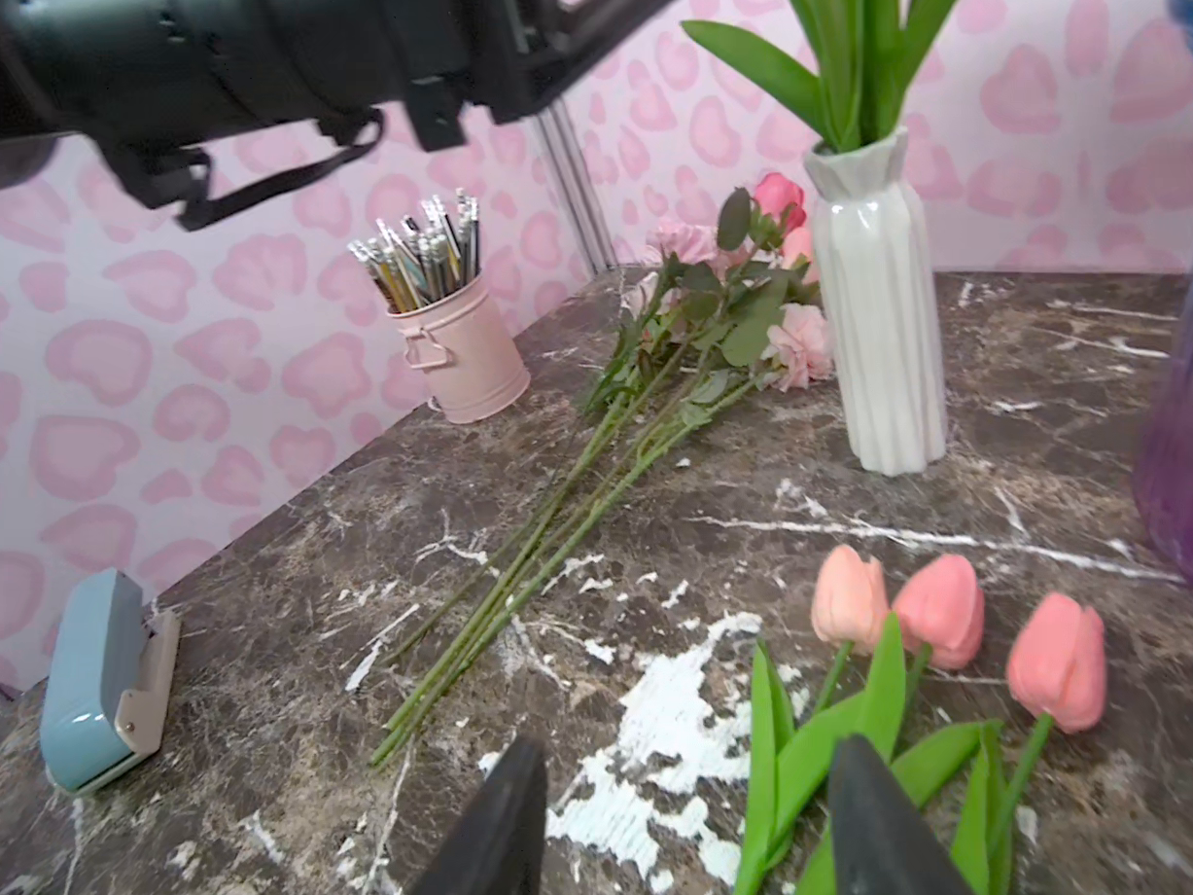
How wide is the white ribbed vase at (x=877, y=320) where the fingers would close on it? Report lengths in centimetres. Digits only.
5.7
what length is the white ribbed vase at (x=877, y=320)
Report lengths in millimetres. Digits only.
178
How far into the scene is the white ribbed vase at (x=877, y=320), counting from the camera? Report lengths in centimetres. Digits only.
34.6
